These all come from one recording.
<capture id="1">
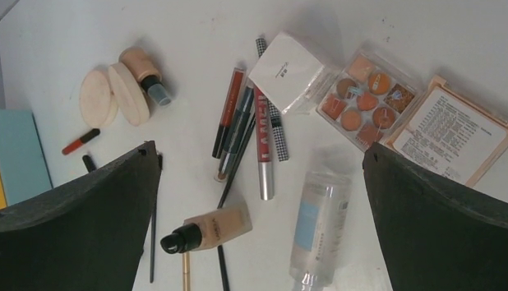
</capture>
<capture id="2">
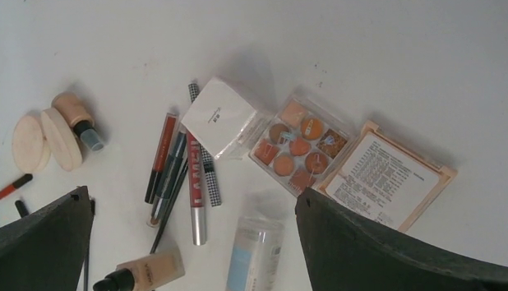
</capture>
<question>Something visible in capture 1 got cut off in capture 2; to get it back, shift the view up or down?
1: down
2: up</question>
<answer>1</answer>
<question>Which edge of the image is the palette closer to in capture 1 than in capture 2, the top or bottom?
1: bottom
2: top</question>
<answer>2</answer>
